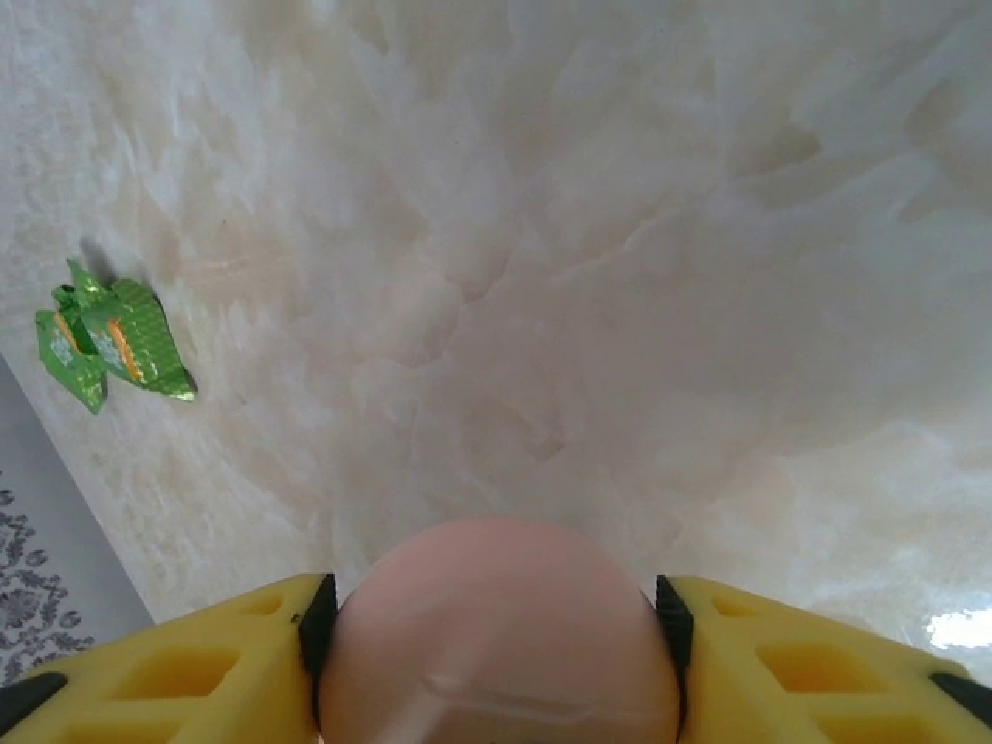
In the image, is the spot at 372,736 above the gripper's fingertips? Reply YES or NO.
NO
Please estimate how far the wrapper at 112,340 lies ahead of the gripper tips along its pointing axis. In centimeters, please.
18.6 cm
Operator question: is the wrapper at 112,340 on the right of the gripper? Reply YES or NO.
NO
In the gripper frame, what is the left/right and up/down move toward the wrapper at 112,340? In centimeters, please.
left 17.4 cm, down 3.1 cm
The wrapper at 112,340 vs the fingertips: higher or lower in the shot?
higher
